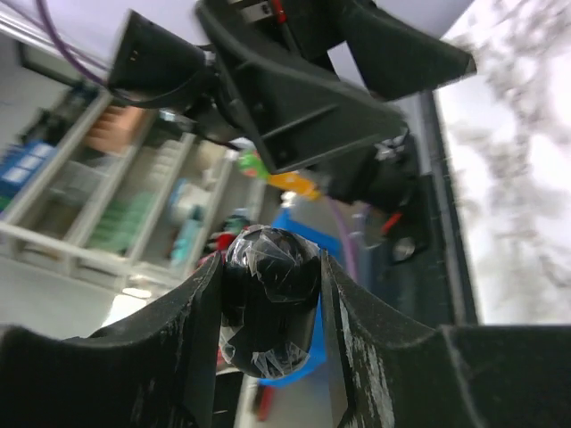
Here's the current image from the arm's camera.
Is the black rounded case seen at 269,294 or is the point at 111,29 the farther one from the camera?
The point at 111,29.
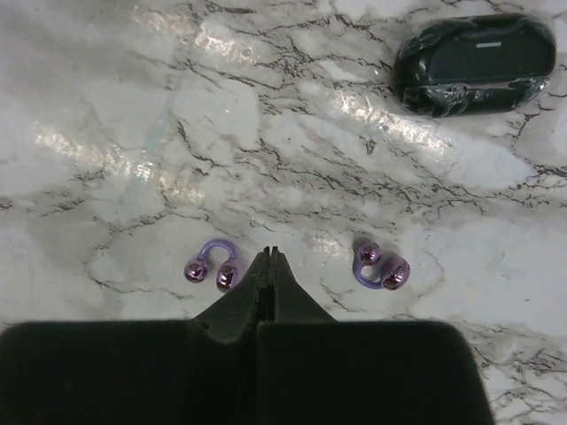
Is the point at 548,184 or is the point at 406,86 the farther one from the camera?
The point at 548,184.
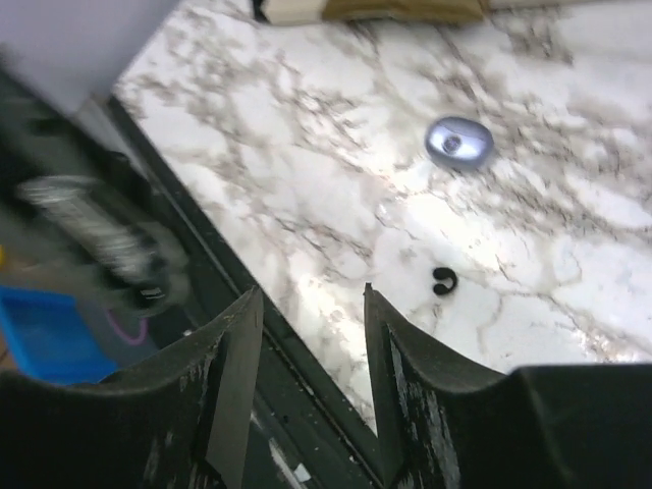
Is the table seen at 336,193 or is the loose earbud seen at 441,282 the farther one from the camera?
The table.
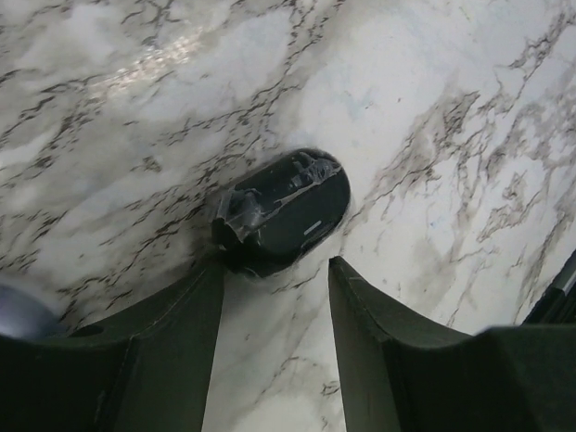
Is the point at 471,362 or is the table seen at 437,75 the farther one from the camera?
The table seen at 437,75.
